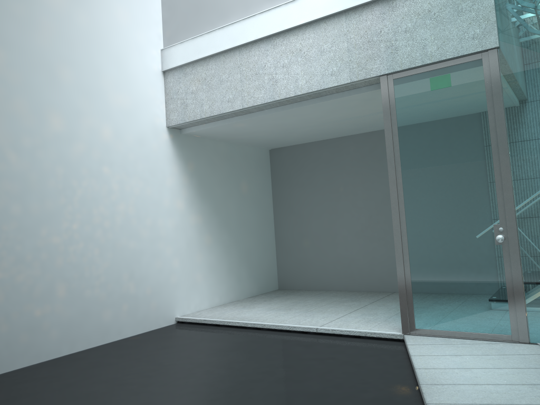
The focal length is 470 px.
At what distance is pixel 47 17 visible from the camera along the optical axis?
4.06 meters

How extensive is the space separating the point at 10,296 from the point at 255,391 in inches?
82.5

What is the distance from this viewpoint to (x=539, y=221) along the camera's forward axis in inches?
123

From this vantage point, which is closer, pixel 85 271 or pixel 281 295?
pixel 85 271

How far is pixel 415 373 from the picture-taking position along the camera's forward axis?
8.90ft

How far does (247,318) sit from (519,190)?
2.72m

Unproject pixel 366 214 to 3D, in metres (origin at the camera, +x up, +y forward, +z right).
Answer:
(-0.36, 5.91, 1.22)

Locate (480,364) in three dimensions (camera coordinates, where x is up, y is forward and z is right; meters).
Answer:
(-1.05, 2.76, 1.24)

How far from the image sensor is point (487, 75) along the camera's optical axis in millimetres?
3341

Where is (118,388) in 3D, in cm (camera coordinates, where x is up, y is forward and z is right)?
(-127, 294, -95)

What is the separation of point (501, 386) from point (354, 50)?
8.75ft

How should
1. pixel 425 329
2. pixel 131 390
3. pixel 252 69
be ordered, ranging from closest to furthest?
pixel 131 390, pixel 425 329, pixel 252 69

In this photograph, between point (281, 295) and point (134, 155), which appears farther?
point (281, 295)

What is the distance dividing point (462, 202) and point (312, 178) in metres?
3.07

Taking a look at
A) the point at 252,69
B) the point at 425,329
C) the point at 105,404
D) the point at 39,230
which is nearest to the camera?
the point at 105,404

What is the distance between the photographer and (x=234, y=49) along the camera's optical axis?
15.1 feet

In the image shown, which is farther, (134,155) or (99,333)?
(134,155)

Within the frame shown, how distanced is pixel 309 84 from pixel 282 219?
284cm

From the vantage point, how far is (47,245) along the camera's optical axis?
3.85 metres

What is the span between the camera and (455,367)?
8.98 feet

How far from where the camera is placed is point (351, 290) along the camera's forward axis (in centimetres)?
598

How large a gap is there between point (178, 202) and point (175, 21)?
1.98 meters

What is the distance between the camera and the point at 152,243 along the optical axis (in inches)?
188
